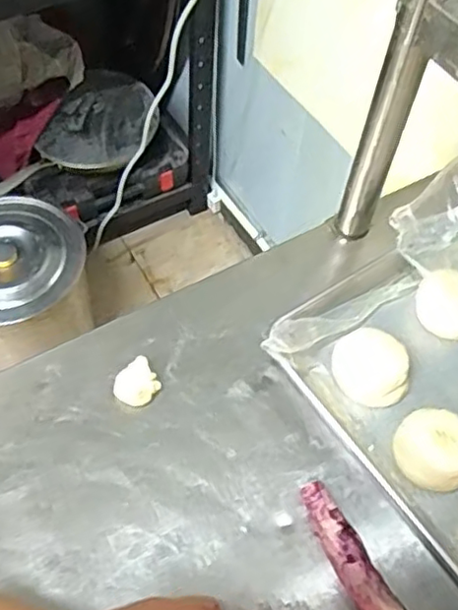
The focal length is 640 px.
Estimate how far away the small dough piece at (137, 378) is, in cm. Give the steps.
Endpoints: (119, 401), (153, 371)
True span ≈ 4.5 cm
Span in pixels = √((153 − 119)² + (401 − 371)²) = 45 px
Depth = focal length × true span / span in pixels = 640 × 4.5 / 45 = 64.0 cm
